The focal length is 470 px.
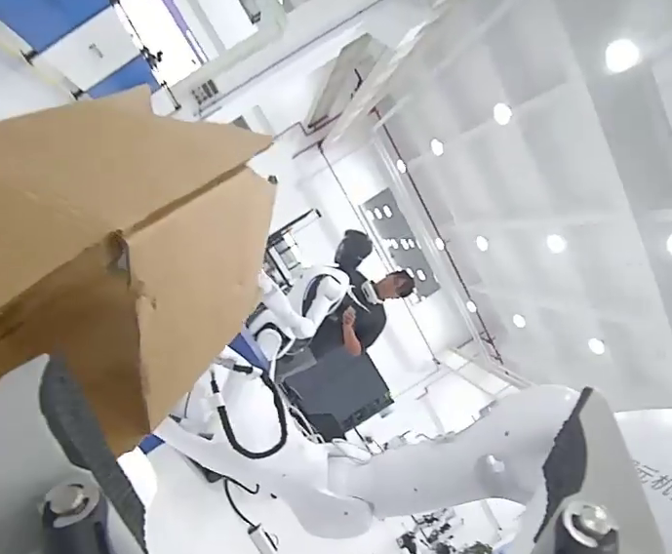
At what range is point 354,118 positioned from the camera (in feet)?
32.397

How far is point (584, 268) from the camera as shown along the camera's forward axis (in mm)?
8485

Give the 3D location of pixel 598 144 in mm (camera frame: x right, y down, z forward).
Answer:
(4195, -2103, 7895)

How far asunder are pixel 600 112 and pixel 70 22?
775.0cm

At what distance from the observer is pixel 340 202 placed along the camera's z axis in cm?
955.8

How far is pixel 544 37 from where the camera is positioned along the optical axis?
828.4cm

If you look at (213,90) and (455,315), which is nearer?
(213,90)

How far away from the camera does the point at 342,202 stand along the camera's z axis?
958.4cm

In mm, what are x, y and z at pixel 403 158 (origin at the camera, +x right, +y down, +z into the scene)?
(1511, -2612, 11164)

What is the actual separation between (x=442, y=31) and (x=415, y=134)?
1.918 metres

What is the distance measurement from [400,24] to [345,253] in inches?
266.41

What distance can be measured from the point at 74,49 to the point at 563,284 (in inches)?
326.27

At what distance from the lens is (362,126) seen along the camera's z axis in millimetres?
10193

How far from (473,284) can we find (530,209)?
1.890 m

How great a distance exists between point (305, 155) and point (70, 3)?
206.41 inches

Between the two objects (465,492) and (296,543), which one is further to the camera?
(296,543)

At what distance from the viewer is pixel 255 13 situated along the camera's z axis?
768.1 cm

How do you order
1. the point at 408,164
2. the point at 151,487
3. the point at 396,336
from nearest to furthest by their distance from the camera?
the point at 151,487 → the point at 396,336 → the point at 408,164

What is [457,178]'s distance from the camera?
10342 millimetres

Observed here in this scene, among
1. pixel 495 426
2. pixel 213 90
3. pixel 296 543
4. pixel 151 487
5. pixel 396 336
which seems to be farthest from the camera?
pixel 396 336

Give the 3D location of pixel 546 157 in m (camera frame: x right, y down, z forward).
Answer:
(3.706, -2.081, 8.700)

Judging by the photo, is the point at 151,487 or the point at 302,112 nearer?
the point at 151,487

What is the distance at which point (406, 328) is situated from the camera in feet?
29.108
